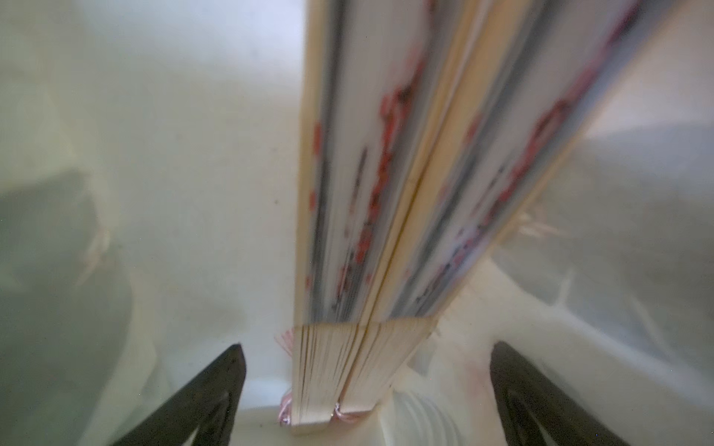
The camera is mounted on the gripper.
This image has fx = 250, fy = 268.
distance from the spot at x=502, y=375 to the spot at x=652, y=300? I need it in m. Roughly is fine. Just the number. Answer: 0.05
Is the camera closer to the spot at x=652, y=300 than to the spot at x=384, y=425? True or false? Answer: true
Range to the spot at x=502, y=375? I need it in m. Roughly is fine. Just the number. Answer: 0.09
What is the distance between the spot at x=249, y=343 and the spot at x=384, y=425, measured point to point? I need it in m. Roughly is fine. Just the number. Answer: 0.11
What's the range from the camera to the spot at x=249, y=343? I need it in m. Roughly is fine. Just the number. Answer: 0.15
